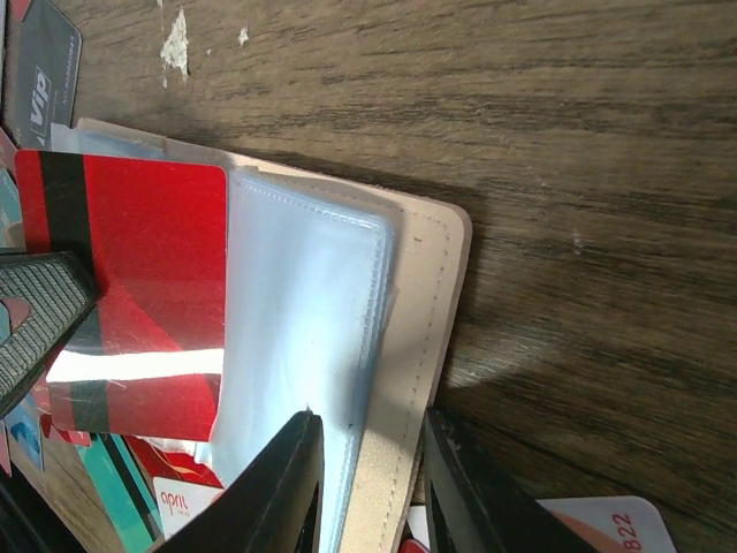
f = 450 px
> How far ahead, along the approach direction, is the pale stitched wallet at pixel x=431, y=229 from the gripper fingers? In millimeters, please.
10 millimeters
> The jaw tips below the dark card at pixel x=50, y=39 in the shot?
yes
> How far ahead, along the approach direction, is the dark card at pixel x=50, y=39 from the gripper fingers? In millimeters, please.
128 millimeters
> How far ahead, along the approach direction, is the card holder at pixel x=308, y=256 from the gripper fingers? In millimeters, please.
22 millimeters
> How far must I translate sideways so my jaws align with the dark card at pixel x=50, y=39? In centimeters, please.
left 13.0 centimeters
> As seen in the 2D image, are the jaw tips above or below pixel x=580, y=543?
above
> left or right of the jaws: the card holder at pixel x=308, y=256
left
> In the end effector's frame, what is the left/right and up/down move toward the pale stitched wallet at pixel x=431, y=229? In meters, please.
right 0.011 meters, up 0.043 meters
